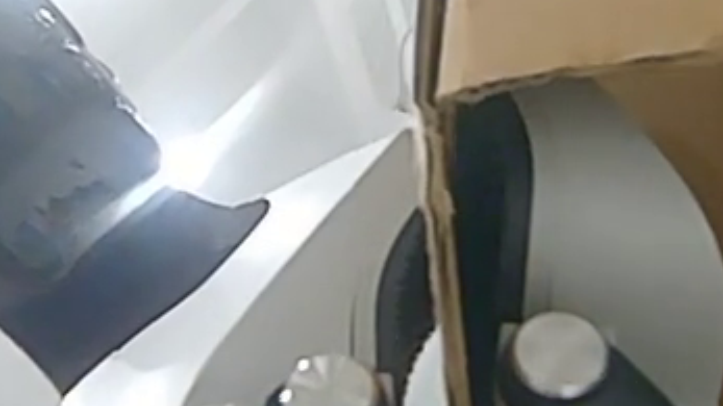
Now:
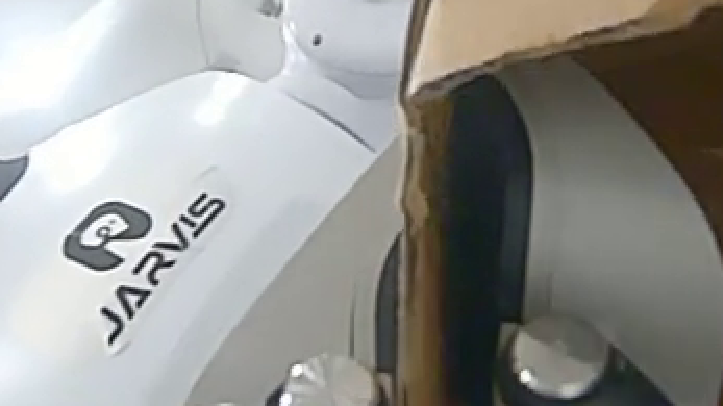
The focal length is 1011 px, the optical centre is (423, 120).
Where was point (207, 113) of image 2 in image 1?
hidden
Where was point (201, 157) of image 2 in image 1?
hidden
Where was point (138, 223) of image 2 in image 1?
hidden
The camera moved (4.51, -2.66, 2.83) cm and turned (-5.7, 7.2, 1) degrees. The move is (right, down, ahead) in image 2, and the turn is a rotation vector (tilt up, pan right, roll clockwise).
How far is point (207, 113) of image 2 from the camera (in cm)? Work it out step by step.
Match in image 1: hidden, so can't triangulate
Estimated depth: about 45.9 cm
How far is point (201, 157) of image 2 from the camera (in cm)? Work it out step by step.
Match in image 1: hidden, so can't triangulate
Estimated depth: about 43.0 cm
